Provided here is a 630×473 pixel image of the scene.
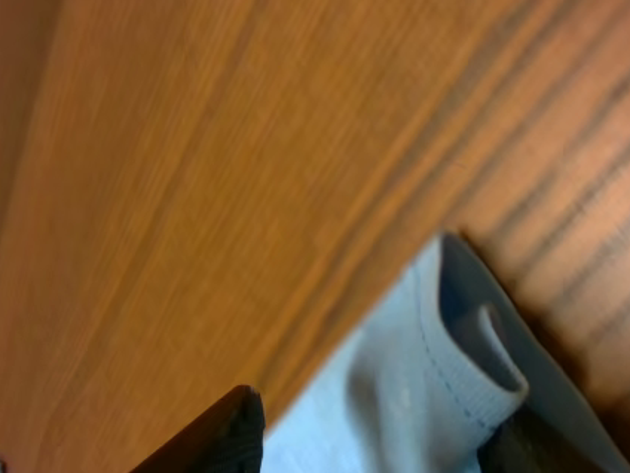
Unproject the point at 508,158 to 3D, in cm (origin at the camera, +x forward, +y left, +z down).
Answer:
(10.3, -4.3, -1.7)

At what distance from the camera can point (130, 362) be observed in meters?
0.235

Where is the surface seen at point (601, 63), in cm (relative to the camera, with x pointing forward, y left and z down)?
(8.9, -5.7, -3.4)

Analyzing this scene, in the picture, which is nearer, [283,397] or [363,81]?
[363,81]

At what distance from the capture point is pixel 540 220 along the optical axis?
9.8 cm

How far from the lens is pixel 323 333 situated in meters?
0.145

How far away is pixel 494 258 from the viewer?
106mm

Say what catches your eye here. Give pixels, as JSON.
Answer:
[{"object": "shirt", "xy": [403, 372]}]

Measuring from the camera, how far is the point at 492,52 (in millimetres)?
106

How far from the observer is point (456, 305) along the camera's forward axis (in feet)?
0.350

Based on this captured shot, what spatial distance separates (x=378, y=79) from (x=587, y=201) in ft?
0.212

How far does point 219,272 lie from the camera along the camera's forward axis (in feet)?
0.600

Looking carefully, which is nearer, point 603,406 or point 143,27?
point 603,406

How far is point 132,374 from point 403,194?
0.170m

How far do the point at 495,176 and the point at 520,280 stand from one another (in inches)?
0.95

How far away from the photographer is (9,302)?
0.368 metres

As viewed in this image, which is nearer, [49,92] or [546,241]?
[546,241]

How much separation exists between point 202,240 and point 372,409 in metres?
0.099
